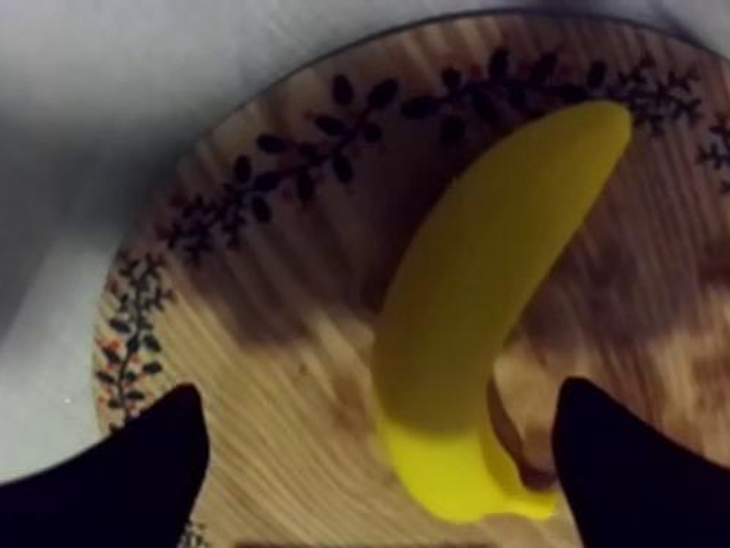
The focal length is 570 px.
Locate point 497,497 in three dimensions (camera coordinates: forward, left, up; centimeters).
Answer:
(16.5, -4.1, -7.1)

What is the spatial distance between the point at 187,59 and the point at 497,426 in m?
0.149

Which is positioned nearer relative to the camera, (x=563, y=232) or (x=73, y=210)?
(x=563, y=232)

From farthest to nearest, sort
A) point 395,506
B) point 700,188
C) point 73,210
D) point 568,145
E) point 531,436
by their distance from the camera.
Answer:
point 395,506, point 531,436, point 73,210, point 700,188, point 568,145

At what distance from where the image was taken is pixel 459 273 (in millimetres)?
123

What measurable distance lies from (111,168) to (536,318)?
0.439 feet

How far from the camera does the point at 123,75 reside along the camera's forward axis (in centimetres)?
14.0

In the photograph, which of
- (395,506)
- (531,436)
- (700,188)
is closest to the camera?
(700,188)

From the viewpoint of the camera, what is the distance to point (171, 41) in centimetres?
13.5

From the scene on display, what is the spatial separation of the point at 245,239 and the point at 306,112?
3.9 cm

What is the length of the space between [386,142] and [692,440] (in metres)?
0.157

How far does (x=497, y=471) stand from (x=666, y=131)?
0.109m

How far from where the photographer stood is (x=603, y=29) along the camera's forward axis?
118mm

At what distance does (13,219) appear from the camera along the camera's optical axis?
0.540 feet

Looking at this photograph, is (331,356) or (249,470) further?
(249,470)

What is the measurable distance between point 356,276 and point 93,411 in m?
0.126

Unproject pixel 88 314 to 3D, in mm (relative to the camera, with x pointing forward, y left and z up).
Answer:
(179, 96, -14)

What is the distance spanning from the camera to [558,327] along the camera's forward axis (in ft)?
0.536

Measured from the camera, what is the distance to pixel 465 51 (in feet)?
0.406

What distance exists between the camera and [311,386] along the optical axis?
0.589 ft

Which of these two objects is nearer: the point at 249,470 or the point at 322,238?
the point at 322,238

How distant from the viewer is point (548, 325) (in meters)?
0.163

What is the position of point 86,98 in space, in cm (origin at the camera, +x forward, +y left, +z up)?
(14.4, 8.1, 5.0)
